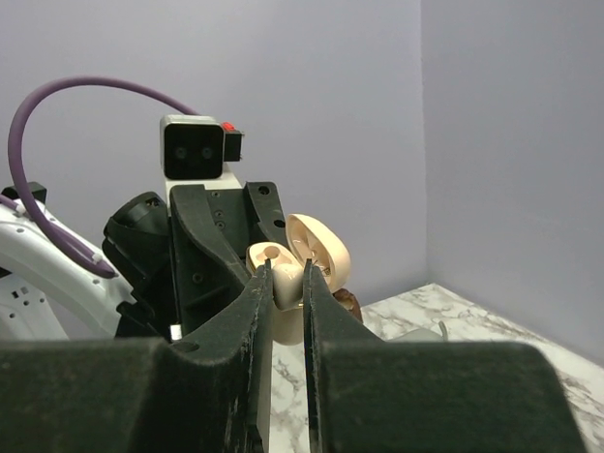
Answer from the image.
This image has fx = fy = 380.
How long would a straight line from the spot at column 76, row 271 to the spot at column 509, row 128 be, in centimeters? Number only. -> 75.9
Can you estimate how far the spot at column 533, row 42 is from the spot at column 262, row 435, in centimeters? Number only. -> 79.0
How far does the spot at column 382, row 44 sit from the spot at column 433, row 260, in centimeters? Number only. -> 55.5
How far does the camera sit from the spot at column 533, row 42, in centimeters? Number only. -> 65.4
